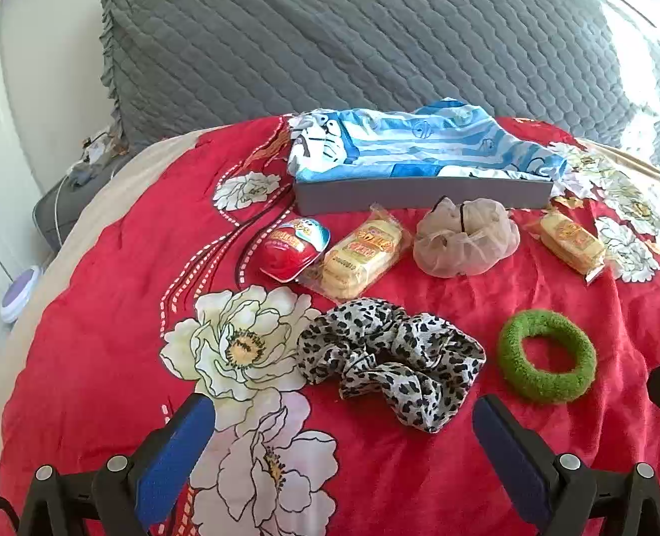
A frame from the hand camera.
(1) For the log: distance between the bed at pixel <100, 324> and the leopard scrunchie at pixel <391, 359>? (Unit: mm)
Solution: 245 mm
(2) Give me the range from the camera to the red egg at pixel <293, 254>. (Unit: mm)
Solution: 238 mm
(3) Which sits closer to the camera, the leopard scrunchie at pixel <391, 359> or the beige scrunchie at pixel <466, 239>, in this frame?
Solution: the leopard scrunchie
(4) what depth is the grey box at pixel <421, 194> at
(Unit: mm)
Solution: 305 mm
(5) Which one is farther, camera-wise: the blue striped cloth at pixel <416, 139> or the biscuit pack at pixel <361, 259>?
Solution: the blue striped cloth
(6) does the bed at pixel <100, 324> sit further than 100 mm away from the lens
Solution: yes
